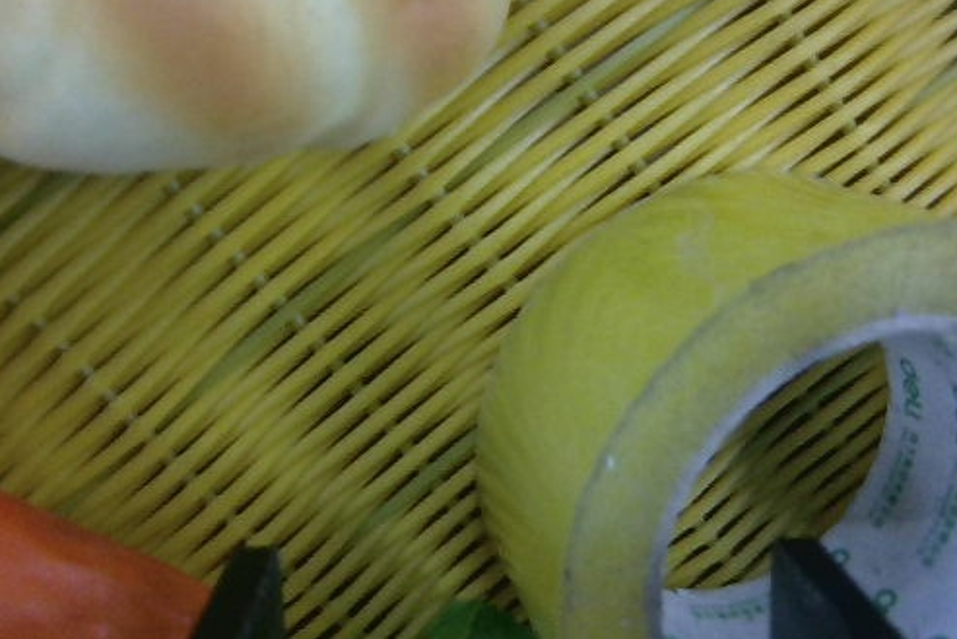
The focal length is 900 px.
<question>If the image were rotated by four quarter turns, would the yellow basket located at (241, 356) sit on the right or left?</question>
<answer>Left</answer>
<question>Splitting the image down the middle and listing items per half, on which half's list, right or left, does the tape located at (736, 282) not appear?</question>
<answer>Left</answer>
